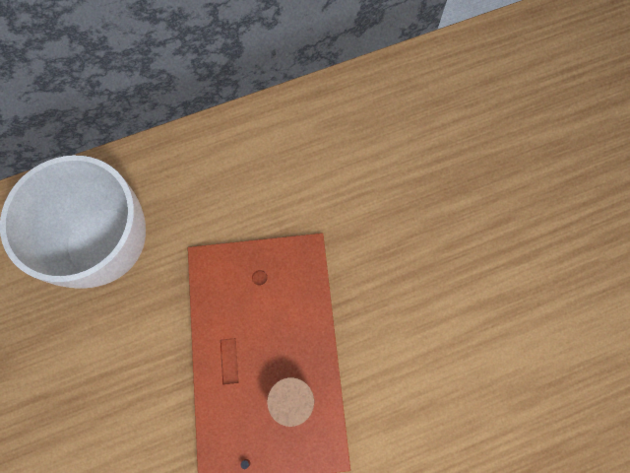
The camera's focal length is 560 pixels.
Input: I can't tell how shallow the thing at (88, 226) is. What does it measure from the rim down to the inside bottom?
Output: 7.0 cm
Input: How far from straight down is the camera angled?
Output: 16°
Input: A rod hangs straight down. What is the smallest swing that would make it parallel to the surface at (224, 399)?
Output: 90°
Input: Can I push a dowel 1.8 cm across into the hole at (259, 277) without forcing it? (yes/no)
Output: no
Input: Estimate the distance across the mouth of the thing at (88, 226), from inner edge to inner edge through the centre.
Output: 8.8 cm
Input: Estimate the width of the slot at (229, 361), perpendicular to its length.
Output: 1.3 cm
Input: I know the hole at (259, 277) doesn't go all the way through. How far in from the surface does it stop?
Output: 0.6 cm
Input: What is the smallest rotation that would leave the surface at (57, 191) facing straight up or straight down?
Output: 80°
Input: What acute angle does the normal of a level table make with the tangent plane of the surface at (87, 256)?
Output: 90°
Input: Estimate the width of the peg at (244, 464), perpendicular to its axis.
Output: 0.6 cm
